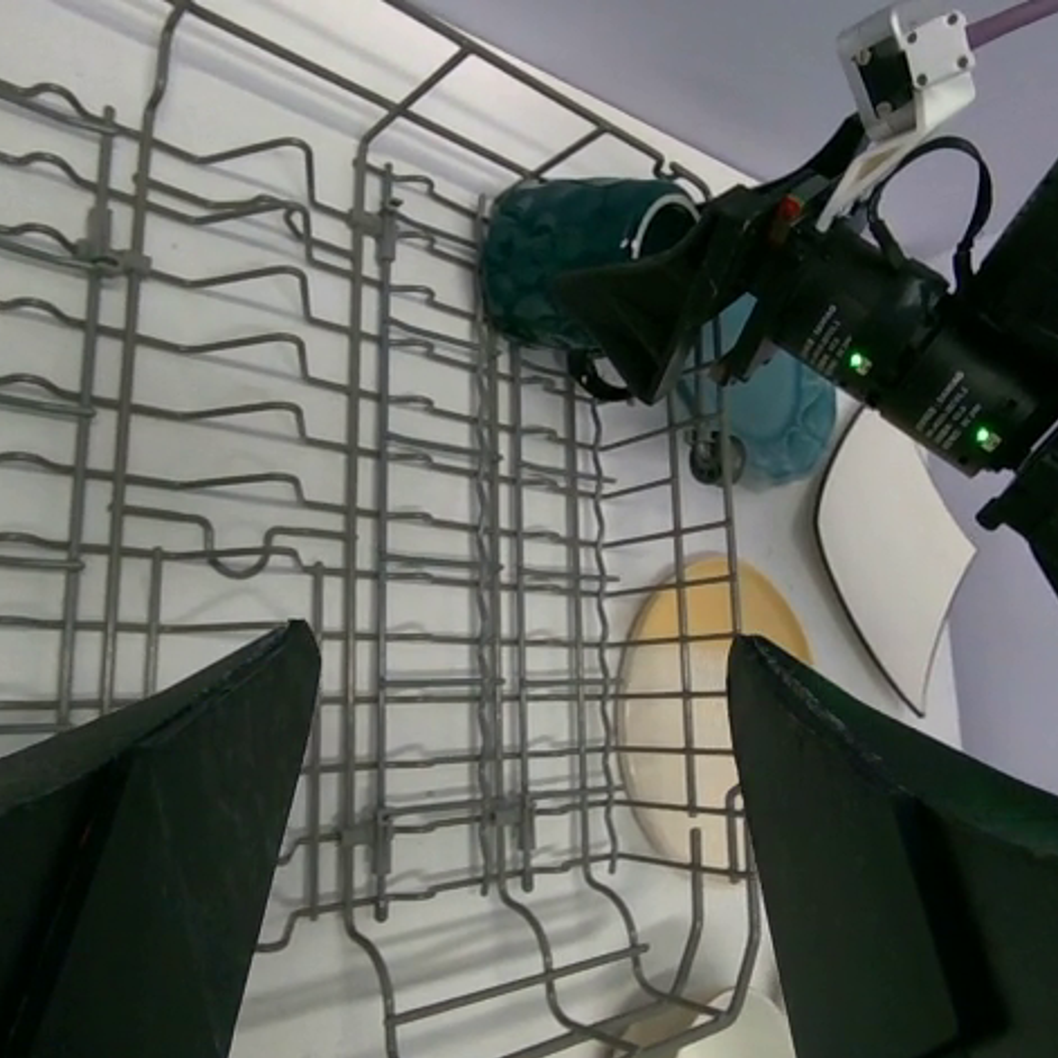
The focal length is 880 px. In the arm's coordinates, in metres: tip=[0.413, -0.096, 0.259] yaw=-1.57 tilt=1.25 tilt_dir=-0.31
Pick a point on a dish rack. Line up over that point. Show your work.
Dish rack: pixel (185, 394)
Where the gripper would land: (89, 703)
Offset right in the image ≈ 0.018 m
Offset up in the image ≈ 0.128 m
Image right, in the arm's axes = (cos(yaw), sin(yaw)) = (cos(-1.57), sin(-1.57)) = (0.001, -1.000)
Image up, in the arm's axes = (-sin(yaw), cos(yaw)) = (1.000, 0.001)
Move = offset right × image right + offset up × image up = 0.018 × (0.001, -1.000) + 0.128 × (1.000, 0.001) = (0.128, -0.018) m
Target = tip + move = (0.413, -0.096) + (0.128, -0.018) = (0.541, -0.114) m
Distance to move = √(0.128² + (-0.018)²) = 0.129 m
Lined up already (within 0.02 m)? 0.129 ≥ 0.02, so no
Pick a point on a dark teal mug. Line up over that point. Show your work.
Dark teal mug: pixel (553, 225)
Where the gripper would land: (89, 703)
Offset right in the image ≈ 0.158 m
Offset up in the image ≈ 0.238 m
Image right, in the arm's axes = (cos(yaw), sin(yaw)) = (cos(-1.57), sin(-1.57)) = (0.001, -1.000)
Image up, in the arm's axes = (-sin(yaw), cos(yaw)) = (1.000, 0.001)
Move = offset right × image right + offset up × image up = 0.158 × (0.001, -1.000) + 0.238 × (1.000, 0.001) = (0.238, -0.158) m
Target = tip + move = (0.413, -0.096) + (0.238, -0.158) = (0.651, -0.254) m
Distance to move = √(0.238² + (-0.158)²) = 0.286 m
Lined up already (within 0.02 m)? 0.286 ≥ 0.02, so no
